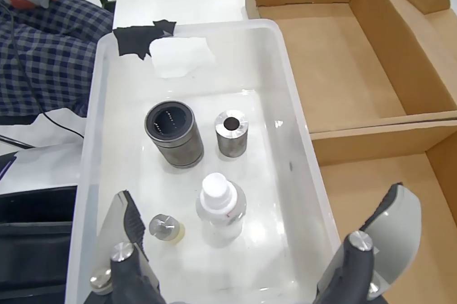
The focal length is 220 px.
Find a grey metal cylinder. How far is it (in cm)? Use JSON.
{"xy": [180, 150], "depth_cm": 24.2}
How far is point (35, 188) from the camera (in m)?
0.49
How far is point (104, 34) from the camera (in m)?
0.47
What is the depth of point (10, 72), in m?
0.38
